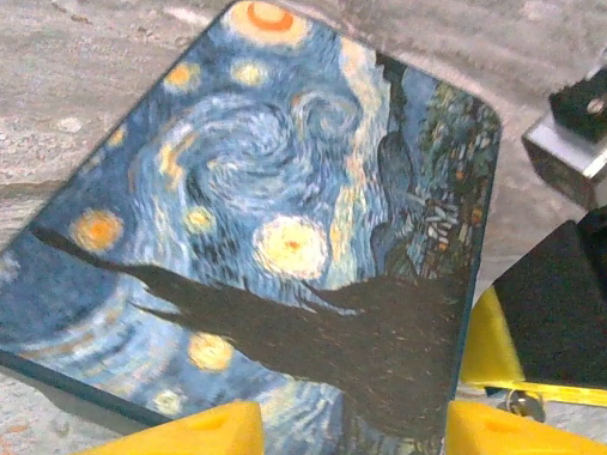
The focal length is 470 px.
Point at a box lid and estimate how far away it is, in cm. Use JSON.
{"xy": [269, 214], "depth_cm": 14.8}
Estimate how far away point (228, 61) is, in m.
0.18
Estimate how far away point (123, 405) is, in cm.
11.1
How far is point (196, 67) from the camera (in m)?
0.17
